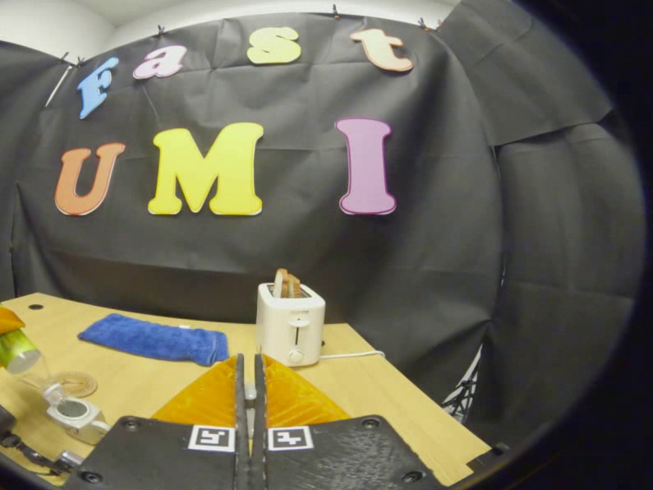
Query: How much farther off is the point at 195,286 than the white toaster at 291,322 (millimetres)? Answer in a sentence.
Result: Depth difference is 194 mm.
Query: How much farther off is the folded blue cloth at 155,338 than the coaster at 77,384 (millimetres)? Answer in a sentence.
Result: Depth difference is 251 mm.
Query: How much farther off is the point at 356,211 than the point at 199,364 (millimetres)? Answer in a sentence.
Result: Depth difference is 189 mm.
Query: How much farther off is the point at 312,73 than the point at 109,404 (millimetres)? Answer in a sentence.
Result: Depth difference is 416 mm.
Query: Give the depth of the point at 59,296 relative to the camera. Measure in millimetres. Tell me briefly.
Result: Estimated at 596 mm.
